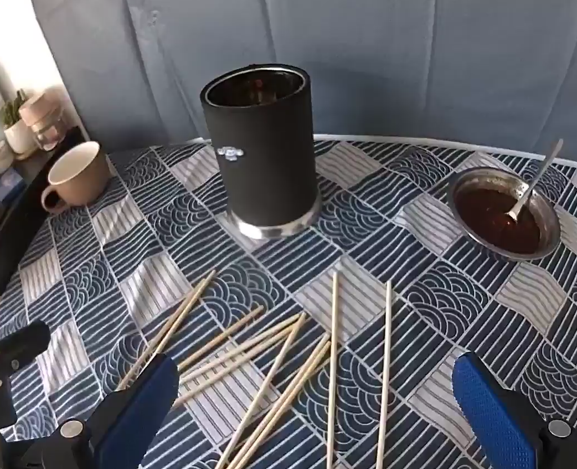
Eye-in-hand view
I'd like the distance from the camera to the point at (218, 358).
Depth: 11.8 in.
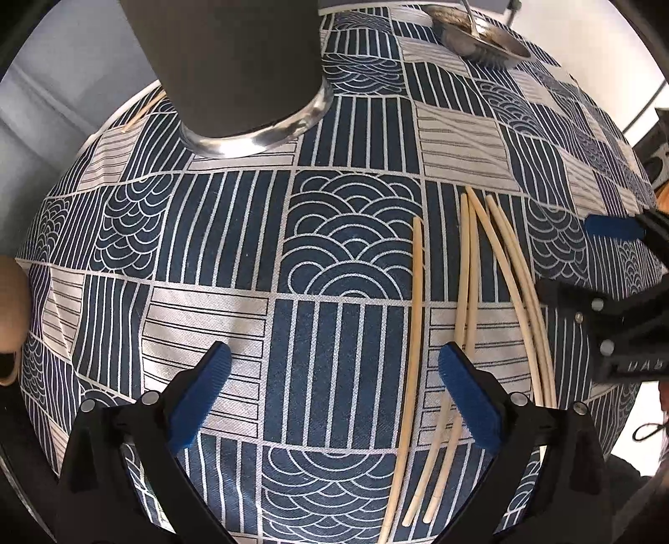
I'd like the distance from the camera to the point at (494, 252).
Depth: 4.9 in.
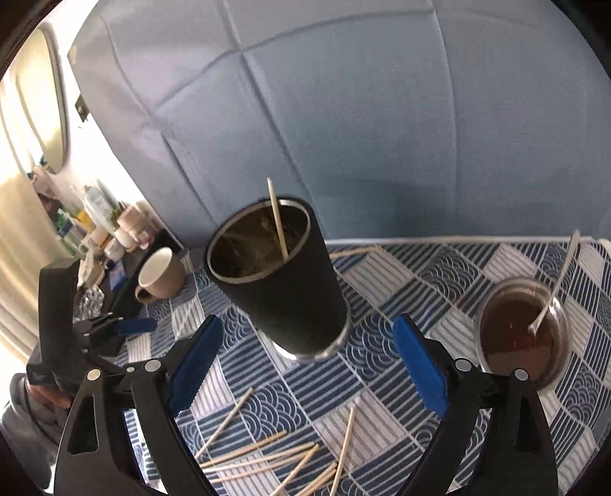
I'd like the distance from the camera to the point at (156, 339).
Depth: 14.2 in.
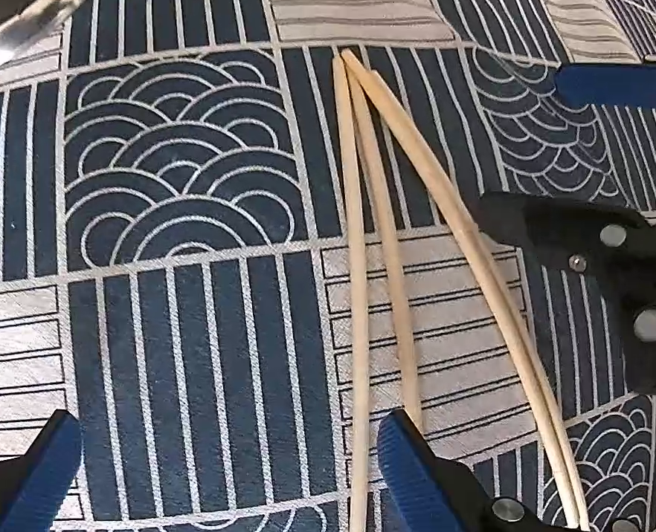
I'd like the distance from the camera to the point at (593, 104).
Depth: 7.2 in.
